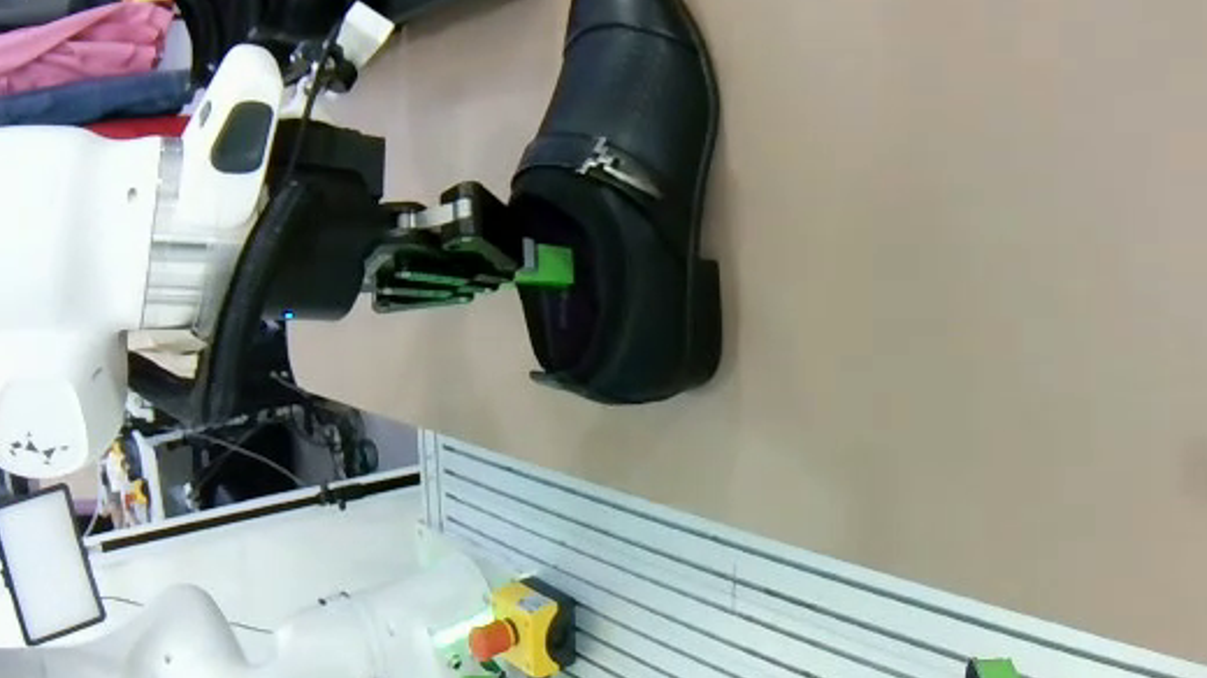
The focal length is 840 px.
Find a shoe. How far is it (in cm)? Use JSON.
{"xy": [613, 172], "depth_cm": 40.2}
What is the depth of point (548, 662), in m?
0.835
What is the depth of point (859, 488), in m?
0.428
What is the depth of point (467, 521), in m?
0.969
